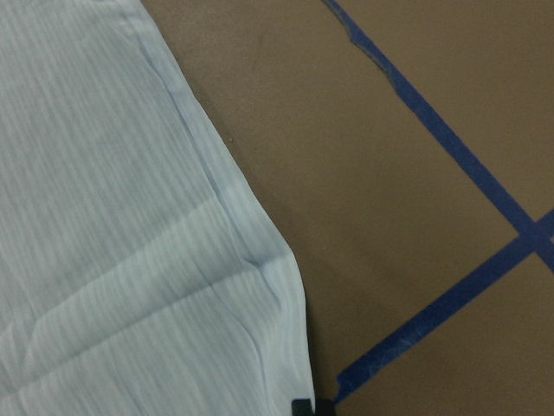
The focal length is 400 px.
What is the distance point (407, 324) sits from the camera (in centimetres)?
18.8

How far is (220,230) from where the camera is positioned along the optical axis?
20.2 cm

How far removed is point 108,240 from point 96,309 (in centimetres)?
3.5

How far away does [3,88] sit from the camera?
0.758 feet

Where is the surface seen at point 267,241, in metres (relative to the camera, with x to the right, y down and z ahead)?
(-0.005, 0.017, 0.197)

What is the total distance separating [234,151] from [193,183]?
0.028m

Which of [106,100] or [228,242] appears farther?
[106,100]

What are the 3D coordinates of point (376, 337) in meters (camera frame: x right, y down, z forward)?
(0.046, 0.061, 0.188)

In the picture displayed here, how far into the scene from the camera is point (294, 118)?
0.217 metres

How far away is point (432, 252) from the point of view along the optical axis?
7.70 inches

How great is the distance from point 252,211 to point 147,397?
3.95 inches

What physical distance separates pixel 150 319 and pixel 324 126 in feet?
0.435

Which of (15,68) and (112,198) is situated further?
(15,68)

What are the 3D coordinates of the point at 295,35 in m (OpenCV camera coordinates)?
(0.010, -0.098, 0.230)

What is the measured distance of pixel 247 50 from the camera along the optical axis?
0.752ft

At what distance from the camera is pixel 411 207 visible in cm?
20.2

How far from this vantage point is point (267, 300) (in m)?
0.192

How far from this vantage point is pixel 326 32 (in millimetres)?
229

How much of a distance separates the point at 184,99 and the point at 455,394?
0.656 feet

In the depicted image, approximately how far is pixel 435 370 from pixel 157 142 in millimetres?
179

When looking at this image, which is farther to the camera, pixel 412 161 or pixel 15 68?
pixel 15 68
